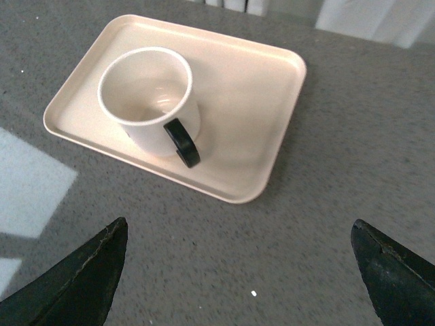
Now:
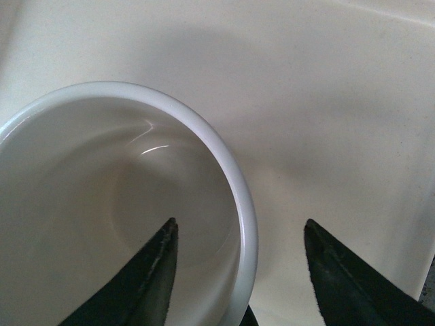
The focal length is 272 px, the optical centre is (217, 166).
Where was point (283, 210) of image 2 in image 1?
[218, 127]
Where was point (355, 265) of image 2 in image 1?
on the gripper
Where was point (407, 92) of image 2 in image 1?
[274, 83]
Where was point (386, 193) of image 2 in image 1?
[264, 121]
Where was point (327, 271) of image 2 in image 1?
on the gripper
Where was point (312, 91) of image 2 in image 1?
[234, 82]
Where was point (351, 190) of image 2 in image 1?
[249, 119]
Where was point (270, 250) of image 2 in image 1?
[211, 143]
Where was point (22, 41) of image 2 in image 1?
[106, 61]
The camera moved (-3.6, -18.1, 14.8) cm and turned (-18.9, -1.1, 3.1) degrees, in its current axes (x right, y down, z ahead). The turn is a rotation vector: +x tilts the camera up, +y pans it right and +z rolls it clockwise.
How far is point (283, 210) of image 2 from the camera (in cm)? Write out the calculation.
In image 1: (218, 127)
Lens distortion: small
Corrected for the turn = (218, 127) rotated by (18.9, 1.1, -3.1) degrees = (219, 27)
Shift in y = 27 - 210 = -183 px
Pixels from centre = 27 - 166 = -139 px
Depth = (focal length * move down - pixels from centre * move ahead) / shift = (272 * (-18.1) - (-139) * 14.8) / (-183) = (-4923.2 - (-2057.2)) / (-183) = -2866 / (-183) = 15.7 cm
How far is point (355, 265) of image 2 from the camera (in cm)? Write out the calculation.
In image 1: it moves with the camera, so can't triangulate
Depth by eye: about 7.4 cm
